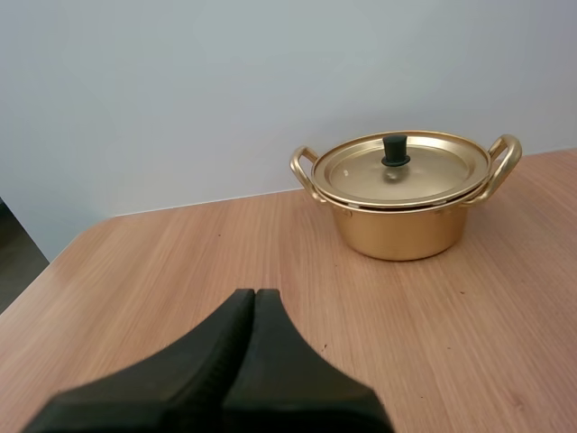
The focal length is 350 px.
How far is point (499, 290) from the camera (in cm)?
28.1
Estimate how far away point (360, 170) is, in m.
0.343
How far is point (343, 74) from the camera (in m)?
0.420
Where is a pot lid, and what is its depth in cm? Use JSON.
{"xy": [406, 169], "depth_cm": 32.4}
